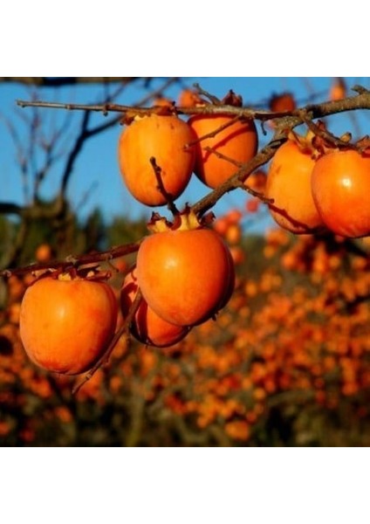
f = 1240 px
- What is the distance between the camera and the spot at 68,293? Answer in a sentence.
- The camera sees the spot at 68,293 at a depth of 89cm.
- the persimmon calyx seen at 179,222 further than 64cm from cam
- Yes
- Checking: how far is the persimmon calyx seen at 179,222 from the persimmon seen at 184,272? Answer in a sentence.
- Going straight from the persimmon calyx seen at 179,222 to the persimmon seen at 184,272 covers 4cm.
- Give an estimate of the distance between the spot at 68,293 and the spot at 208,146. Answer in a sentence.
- In the real scene, the spot at 68,293 and the spot at 208,146 are separated by 17cm, point to point.
